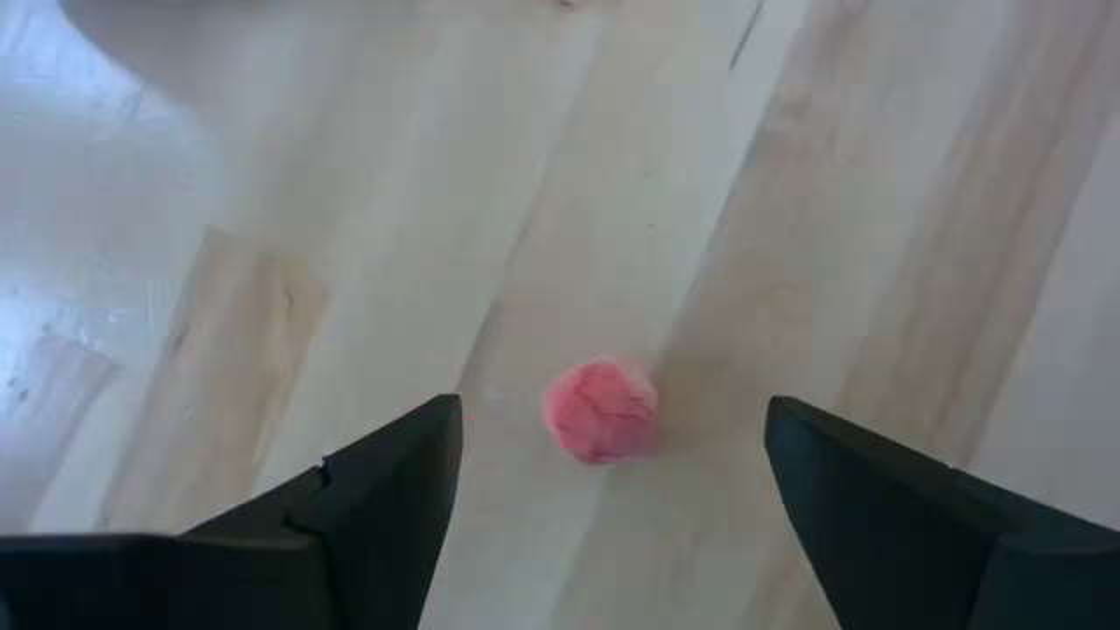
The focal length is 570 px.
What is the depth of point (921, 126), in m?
0.142
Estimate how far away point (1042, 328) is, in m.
0.139
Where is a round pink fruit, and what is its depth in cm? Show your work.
Position in the image: (601, 408)
Endpoints: (543, 411), (657, 411)
Size in pixels = 657 - 543 = 114 px
Real size: about 2.9 cm
Depth = focal length * real size / size in pixels = 570 * 2.9 / 114 = 14.5 cm
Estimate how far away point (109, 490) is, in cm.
16.7
